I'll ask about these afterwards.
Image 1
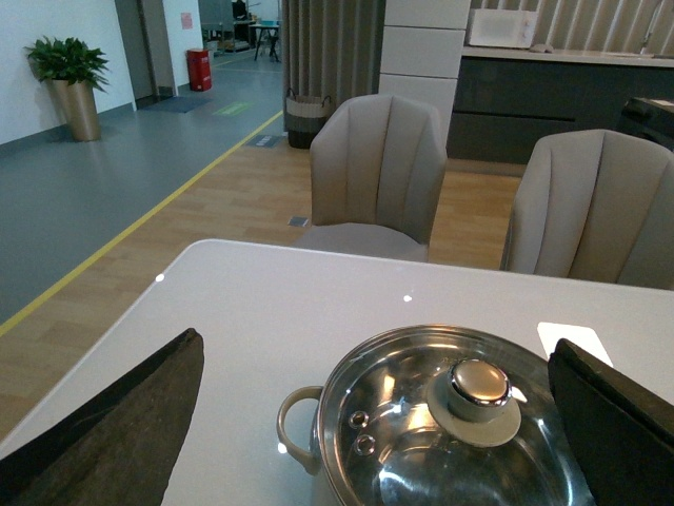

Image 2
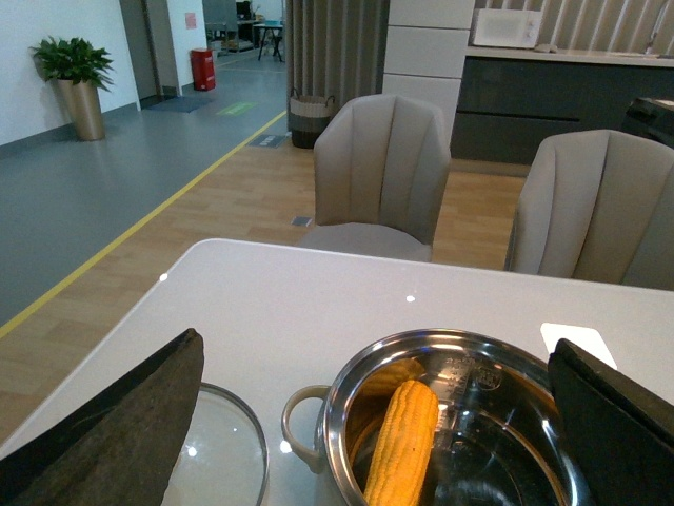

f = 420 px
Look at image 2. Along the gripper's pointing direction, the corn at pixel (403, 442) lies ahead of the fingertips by 15.3 cm.
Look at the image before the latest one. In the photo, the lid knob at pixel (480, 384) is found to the right of the gripper.
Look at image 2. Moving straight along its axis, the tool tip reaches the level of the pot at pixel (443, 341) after 24.8 cm.
